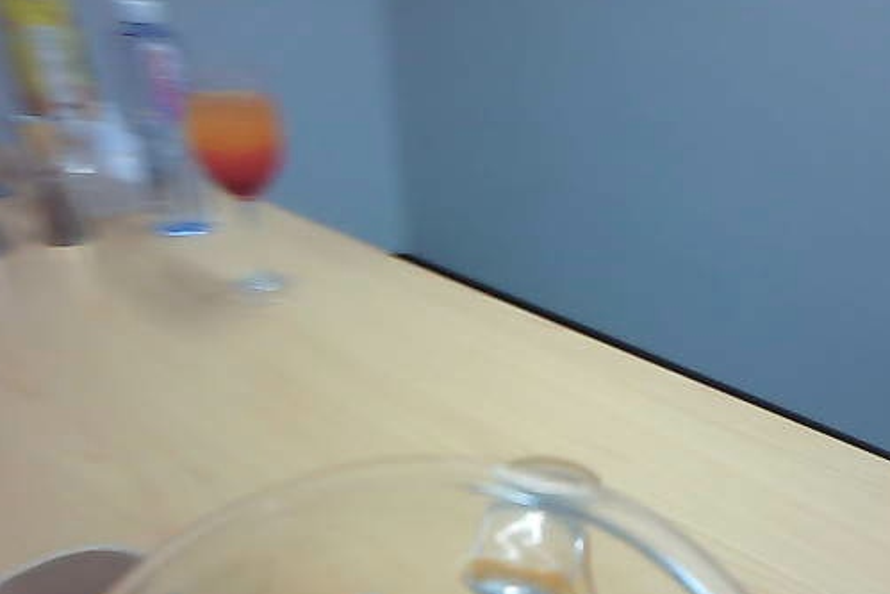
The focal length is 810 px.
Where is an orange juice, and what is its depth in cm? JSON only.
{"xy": [232, 125], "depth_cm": 69.7}
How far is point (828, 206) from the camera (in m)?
1.611
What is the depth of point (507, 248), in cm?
237.5
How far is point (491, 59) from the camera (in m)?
2.130
